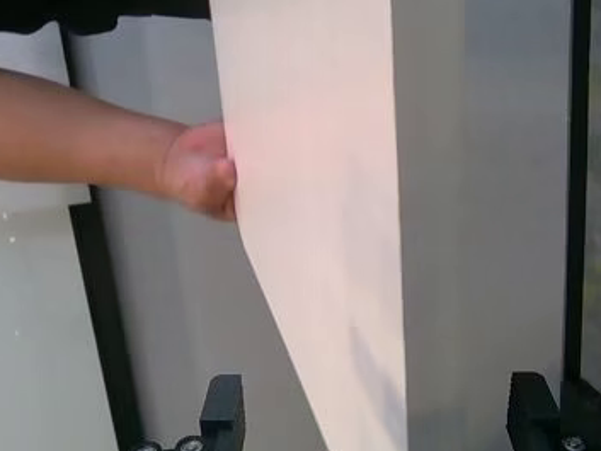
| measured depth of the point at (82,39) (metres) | 1.1 |
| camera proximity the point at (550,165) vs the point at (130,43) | point at (130,43) |
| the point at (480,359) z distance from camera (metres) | 1.5 |
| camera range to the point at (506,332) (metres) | 1.5 |
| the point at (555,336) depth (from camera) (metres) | 1.5 |
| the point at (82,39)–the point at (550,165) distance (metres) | 1.0 |
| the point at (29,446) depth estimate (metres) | 1.3 |
